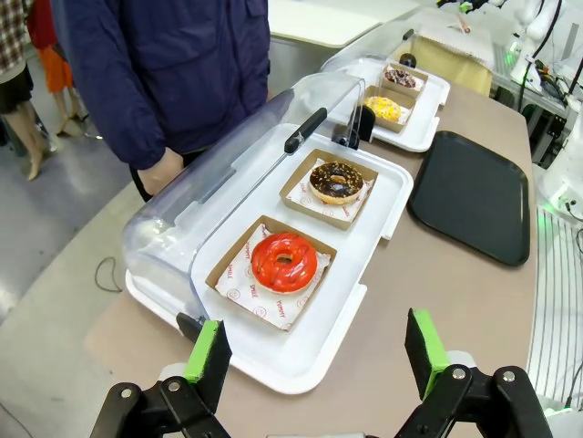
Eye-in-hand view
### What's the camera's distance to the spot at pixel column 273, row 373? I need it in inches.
14.4 inches

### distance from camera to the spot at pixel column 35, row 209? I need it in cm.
167.1 centimeters

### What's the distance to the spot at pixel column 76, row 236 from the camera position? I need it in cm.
153.5 centimeters

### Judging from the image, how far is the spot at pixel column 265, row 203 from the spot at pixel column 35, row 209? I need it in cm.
201.4 centimeters

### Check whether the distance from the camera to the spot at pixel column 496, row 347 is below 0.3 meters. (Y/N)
N

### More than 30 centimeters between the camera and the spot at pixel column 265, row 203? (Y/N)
Y

